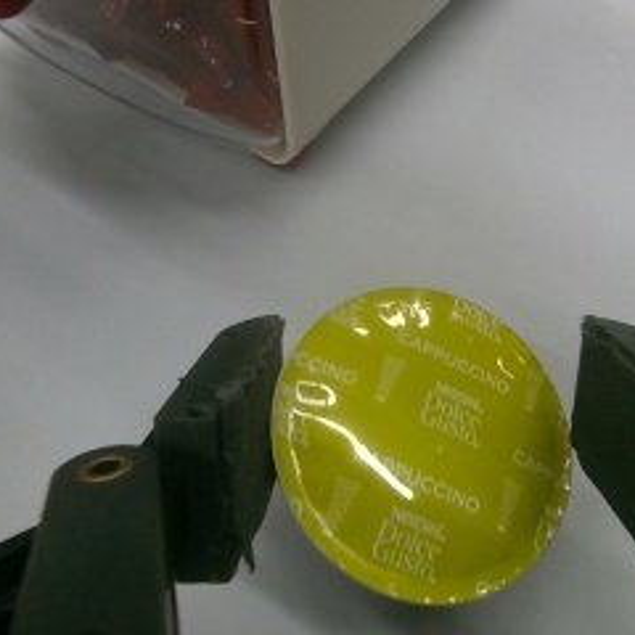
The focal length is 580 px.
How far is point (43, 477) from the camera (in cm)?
12.6
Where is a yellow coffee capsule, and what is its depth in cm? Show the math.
Location: (422, 443)
Edges: (273, 447), (570, 447)
Apparent size = 570 - 273 = 297 px
Actual size ≈ 4.7 cm
Depth = focal length · actual size / apparent size = 580 · 4.7 / 297 = 9.2 cm
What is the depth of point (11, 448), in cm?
12.9
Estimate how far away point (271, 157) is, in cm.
14.9
